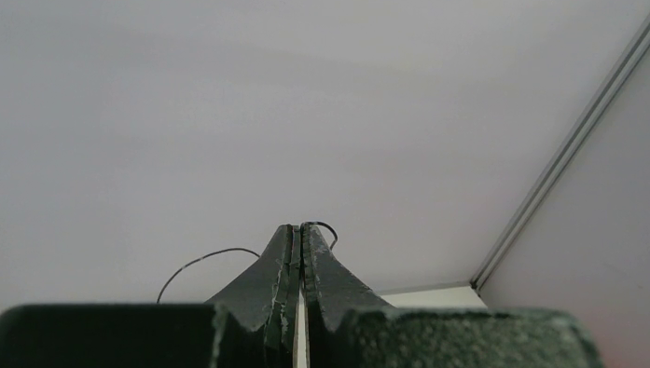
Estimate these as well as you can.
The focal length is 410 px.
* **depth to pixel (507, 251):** 107.5 centimetres.
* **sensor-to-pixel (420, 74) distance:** 67.3 centimetres.
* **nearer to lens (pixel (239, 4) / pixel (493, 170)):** Pixel (239, 4).
